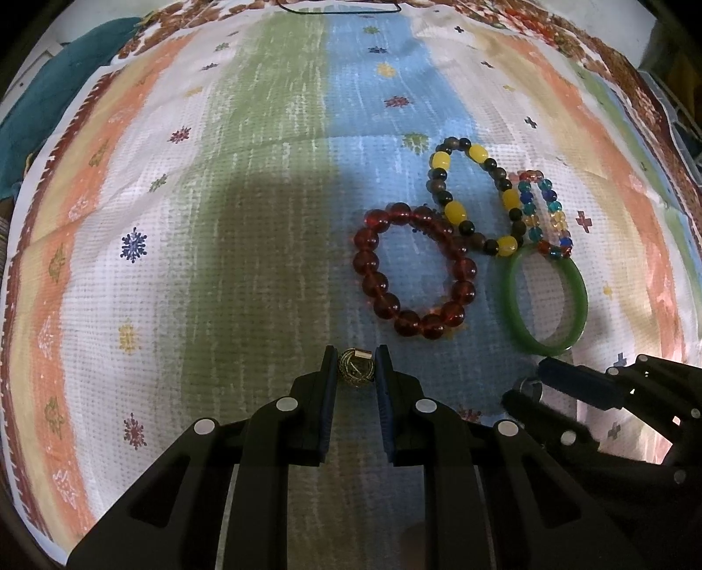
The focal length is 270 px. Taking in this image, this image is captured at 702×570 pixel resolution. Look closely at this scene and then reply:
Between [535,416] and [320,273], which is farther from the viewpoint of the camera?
[320,273]

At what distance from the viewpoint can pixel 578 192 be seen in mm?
161

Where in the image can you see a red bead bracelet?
(371, 262)

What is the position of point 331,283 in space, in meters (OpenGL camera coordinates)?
(-0.013, 0.003, -0.137)

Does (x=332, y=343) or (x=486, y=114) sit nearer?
(x=332, y=343)

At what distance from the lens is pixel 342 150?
15.8cm

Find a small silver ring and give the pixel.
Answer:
(529, 387)

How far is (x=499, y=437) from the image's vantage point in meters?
0.06

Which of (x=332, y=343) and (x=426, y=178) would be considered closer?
(x=332, y=343)

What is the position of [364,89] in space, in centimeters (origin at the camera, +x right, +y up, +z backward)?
(0.8, 16.8, -18.1)

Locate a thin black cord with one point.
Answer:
[338, 11]

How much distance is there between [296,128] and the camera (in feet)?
0.54

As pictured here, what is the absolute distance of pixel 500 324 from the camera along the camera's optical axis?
0.444 ft

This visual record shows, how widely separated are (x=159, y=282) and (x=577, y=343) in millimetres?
264

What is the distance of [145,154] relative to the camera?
0.16 metres

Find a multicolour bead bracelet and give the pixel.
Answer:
[553, 204]

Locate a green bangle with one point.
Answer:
[578, 302]

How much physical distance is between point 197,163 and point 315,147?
8.8 centimetres

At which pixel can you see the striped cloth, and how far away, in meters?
(263, 175), 0.150 meters

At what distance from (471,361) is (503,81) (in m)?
0.30

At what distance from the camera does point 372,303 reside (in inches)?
5.32

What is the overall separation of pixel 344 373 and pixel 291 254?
0.219 feet

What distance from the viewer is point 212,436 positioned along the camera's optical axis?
0.06 meters
